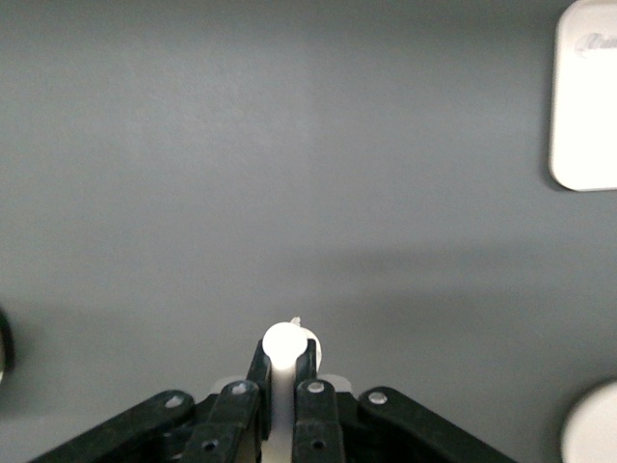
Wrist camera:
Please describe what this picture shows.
A black gripper holds a pale, round-ended object over a plain grey surface, with a white rounded-corner object at the upper right and parts of other objects at the left and lower right edges.
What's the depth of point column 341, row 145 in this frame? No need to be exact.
46 centimeters
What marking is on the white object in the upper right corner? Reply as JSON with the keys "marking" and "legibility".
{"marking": "faint lettering or logo", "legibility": "hard to read"}
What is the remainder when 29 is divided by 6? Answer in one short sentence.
The remainder is 5.
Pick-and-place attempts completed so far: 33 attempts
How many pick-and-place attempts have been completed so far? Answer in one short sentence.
So far, 33 attempts have been completed.
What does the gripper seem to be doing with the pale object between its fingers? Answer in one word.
Holding
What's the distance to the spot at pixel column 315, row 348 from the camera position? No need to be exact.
15 centimeters
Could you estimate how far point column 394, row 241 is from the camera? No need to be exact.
48 centimeters
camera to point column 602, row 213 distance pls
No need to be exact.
48 centimeters
